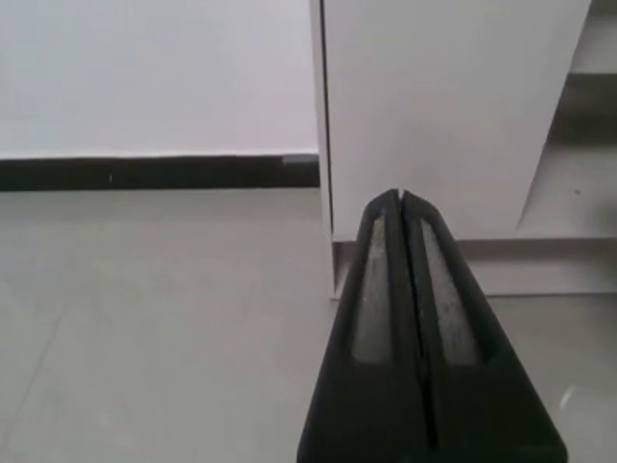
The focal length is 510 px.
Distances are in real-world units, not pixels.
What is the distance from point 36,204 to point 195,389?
42.2 centimetres

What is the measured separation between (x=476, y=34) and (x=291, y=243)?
415mm

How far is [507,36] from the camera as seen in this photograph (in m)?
0.406

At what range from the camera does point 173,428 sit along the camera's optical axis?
58.7 centimetres

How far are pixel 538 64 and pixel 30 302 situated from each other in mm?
687

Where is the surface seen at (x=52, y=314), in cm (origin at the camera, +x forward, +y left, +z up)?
(69.7, 33.8, -11.0)

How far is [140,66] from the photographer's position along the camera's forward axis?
694 millimetres

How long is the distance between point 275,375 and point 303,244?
0.655 feet

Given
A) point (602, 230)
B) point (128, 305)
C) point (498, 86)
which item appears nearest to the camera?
point (498, 86)

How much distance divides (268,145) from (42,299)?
37.4 centimetres

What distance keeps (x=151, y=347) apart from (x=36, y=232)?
11.19 inches

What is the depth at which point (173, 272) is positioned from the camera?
2.381 feet

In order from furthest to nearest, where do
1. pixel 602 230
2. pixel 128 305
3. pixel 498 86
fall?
pixel 128 305 → pixel 602 230 → pixel 498 86

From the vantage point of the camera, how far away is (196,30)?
25.80 inches

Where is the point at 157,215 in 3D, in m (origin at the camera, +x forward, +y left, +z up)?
(0.791, 0.228, 0.025)

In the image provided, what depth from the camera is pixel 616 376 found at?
587 mm

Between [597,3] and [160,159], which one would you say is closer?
[597,3]

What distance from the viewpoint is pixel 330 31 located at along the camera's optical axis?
408mm

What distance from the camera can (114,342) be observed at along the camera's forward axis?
0.663 metres

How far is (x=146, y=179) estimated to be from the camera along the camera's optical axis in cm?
80.5

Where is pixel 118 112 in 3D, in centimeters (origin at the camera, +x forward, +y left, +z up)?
(74.2, 26.8, 16.9)

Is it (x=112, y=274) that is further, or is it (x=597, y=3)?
(x=112, y=274)

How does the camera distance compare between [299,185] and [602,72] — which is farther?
[299,185]
